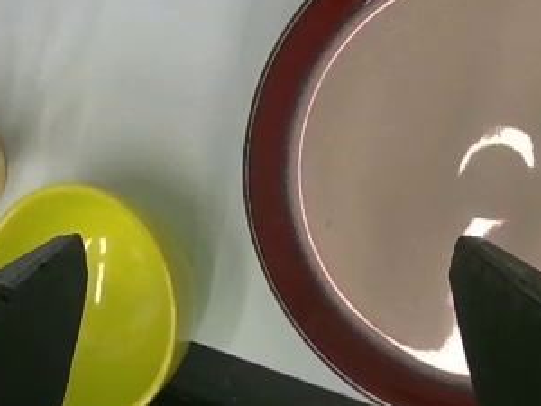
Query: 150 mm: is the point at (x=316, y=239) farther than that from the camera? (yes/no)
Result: Yes
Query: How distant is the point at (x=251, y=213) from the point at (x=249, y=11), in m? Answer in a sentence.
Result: A string stretched from the point at (x=249, y=11) to the point at (x=251, y=213) would measure 0.104 m.
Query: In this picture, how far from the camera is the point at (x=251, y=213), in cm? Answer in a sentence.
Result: Seen from the camera, the point at (x=251, y=213) lies at a depth of 30.1 cm.
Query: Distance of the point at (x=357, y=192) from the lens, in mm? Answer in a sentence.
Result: The point at (x=357, y=192) has a depth from the camera of 308 mm.
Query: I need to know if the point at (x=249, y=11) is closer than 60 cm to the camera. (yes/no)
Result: Yes
